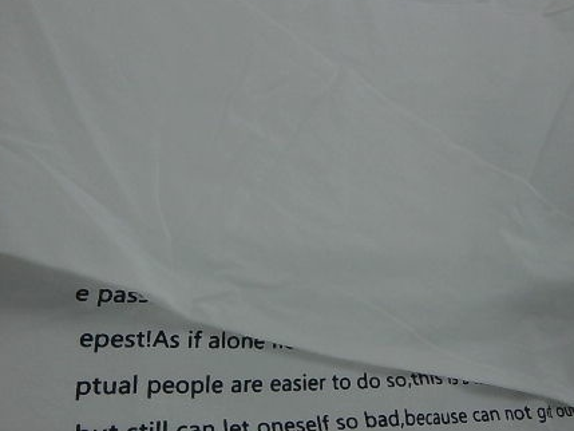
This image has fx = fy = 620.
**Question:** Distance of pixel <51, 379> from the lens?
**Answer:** ~12.0in

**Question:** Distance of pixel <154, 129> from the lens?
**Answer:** ~13.9in

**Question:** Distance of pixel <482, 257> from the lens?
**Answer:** ~16.1in

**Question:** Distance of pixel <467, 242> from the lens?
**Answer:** ~16.0in

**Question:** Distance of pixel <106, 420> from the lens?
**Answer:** ~12.1in

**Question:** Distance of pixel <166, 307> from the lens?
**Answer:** ~13.0in

